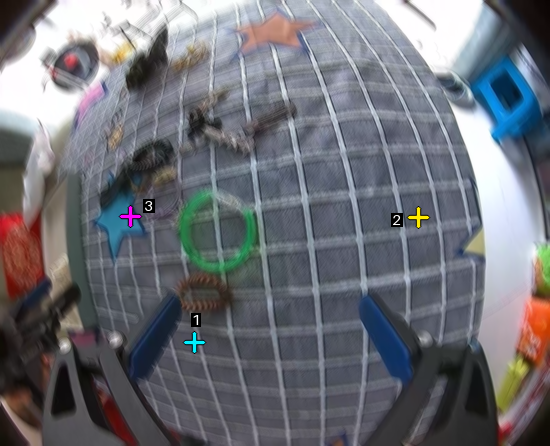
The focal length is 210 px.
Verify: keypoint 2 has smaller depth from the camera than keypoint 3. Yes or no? yes
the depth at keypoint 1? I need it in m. 0.204 m
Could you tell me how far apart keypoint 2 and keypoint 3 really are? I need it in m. 0.323 m
